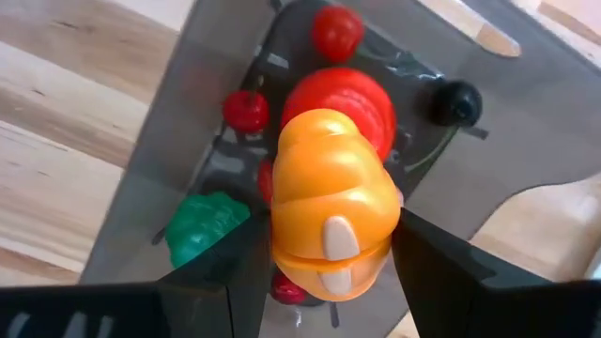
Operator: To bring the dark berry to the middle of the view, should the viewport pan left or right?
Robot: Right
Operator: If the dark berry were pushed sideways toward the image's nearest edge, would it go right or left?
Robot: Right
